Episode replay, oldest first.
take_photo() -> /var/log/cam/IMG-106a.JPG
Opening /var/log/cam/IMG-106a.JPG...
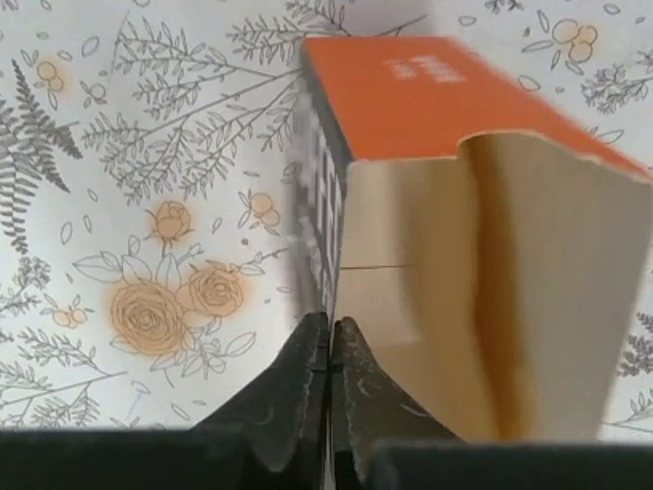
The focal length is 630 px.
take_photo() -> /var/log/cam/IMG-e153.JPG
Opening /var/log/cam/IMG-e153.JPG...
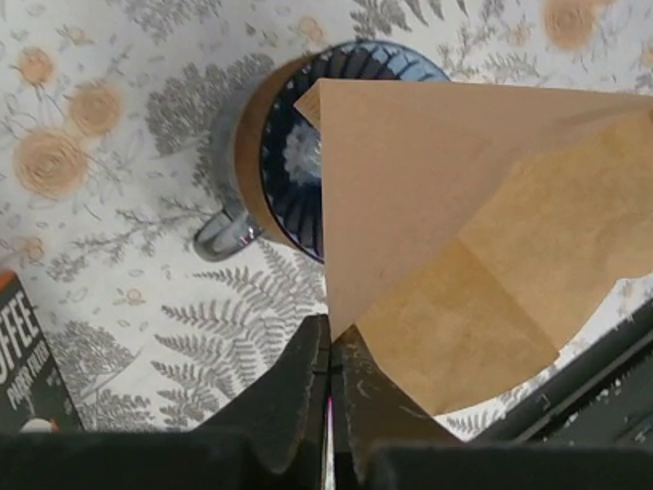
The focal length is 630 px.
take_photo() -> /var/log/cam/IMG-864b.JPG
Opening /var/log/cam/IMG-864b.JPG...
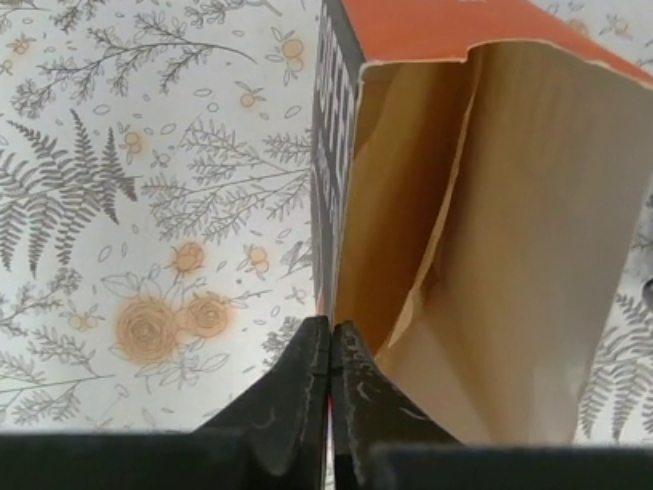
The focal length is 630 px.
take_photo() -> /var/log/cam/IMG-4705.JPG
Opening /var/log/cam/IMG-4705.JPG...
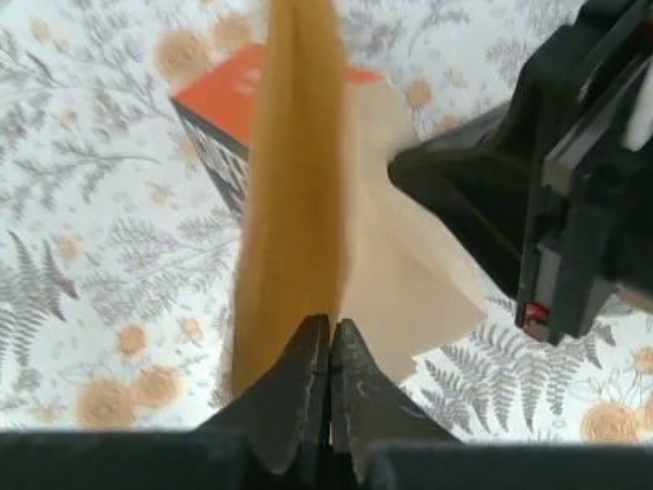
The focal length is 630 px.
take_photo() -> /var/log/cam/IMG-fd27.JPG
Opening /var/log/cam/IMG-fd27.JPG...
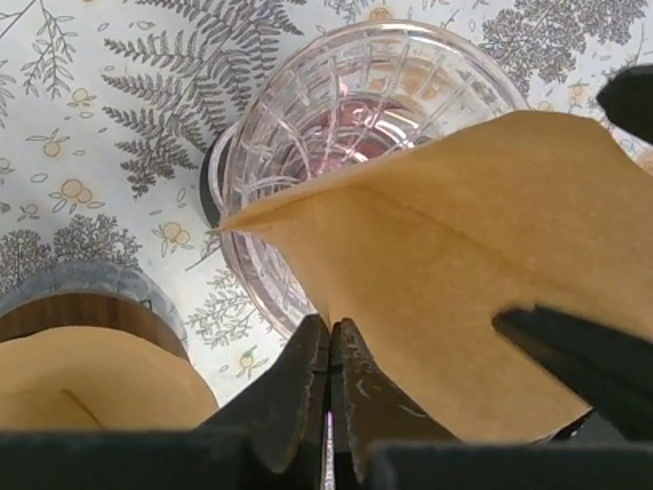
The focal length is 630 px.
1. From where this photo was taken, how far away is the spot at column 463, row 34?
41.2 cm
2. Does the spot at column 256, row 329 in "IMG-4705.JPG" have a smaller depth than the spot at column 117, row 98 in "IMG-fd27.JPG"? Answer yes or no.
yes
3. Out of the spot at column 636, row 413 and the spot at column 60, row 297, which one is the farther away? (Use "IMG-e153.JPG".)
the spot at column 636, row 413
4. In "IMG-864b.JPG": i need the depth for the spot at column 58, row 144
40.4 cm
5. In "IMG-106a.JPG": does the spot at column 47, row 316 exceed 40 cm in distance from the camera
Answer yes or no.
no
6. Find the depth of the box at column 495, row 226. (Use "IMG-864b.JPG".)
15.9 cm
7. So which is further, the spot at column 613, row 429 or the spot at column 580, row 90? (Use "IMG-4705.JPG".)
the spot at column 613, row 429
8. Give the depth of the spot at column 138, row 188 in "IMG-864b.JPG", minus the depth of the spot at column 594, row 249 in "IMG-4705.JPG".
24.7 cm
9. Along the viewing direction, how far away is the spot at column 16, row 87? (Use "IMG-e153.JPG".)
35.8 cm
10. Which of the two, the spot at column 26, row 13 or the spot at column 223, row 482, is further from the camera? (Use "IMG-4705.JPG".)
the spot at column 26, row 13
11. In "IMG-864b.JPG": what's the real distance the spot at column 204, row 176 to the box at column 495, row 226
27.1 cm
